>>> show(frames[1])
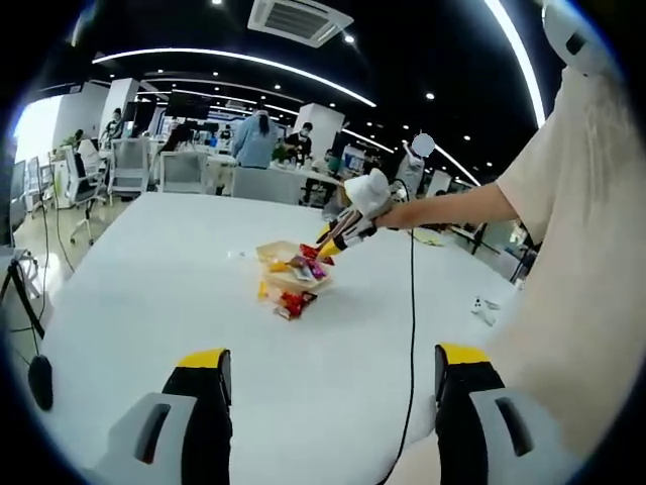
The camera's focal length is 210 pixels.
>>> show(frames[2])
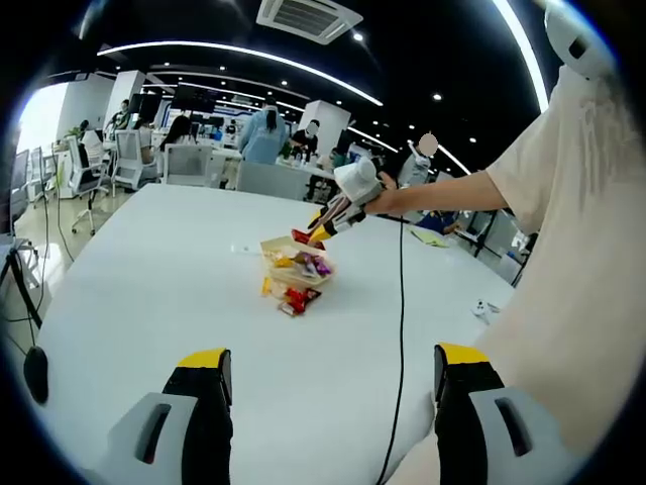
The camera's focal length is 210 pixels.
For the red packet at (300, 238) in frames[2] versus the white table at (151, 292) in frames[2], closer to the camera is the white table.
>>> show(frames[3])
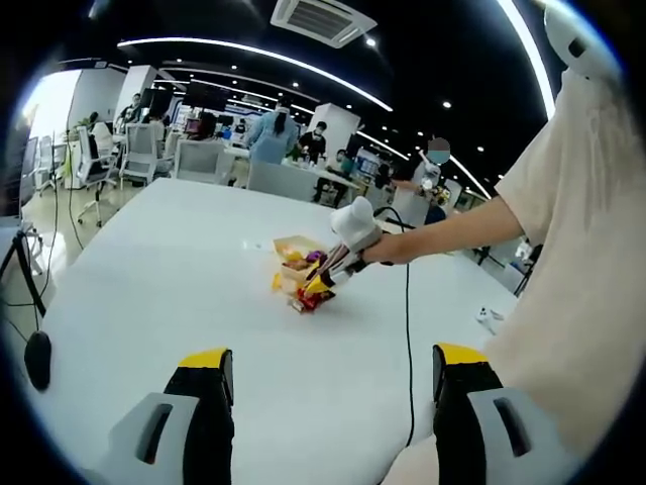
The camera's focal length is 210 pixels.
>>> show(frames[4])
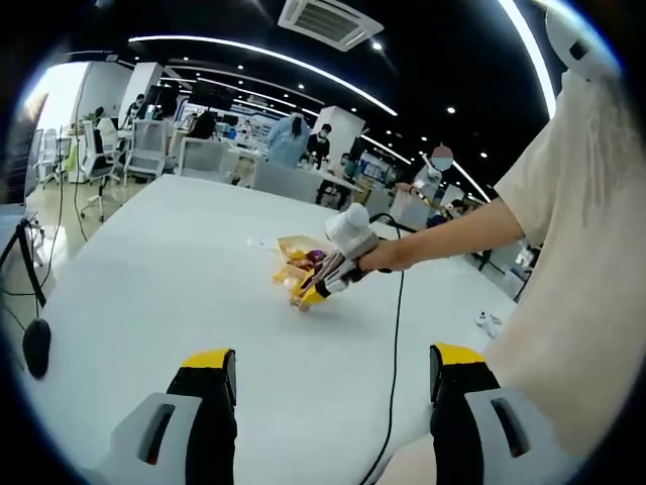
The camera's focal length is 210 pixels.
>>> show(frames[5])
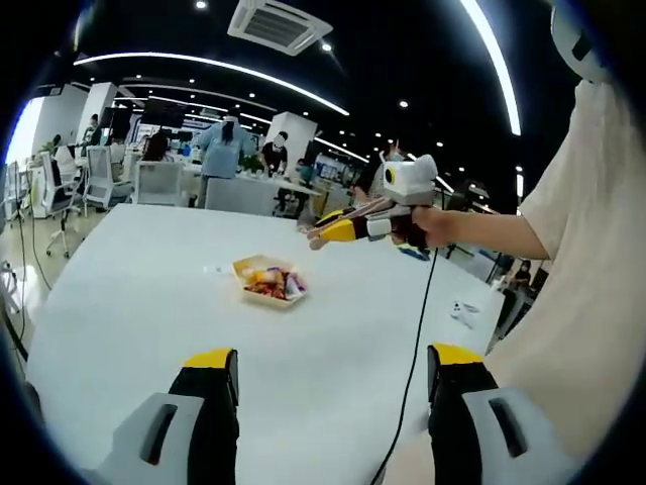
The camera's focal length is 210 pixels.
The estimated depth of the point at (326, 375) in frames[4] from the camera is 297 mm.
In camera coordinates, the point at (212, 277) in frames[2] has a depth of 411 mm.
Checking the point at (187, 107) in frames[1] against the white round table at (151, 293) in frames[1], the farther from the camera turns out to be the point at (187, 107) in frames[1].
